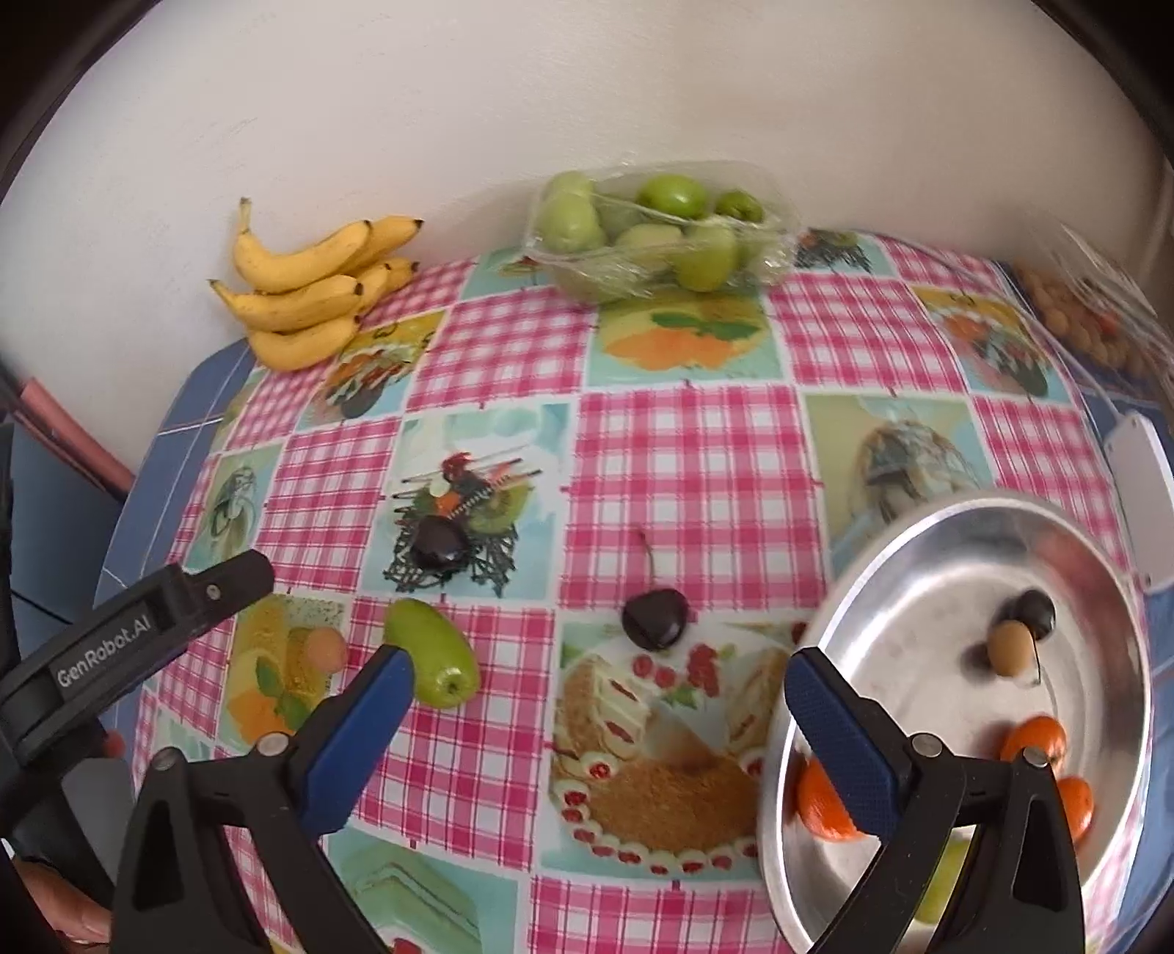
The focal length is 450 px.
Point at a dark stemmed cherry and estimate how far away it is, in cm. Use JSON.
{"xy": [655, 617], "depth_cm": 17.4}
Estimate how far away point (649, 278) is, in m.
0.262
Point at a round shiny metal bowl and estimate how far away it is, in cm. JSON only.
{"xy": [918, 588], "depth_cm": 16.5}
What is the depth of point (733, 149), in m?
0.262
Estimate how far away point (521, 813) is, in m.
0.164
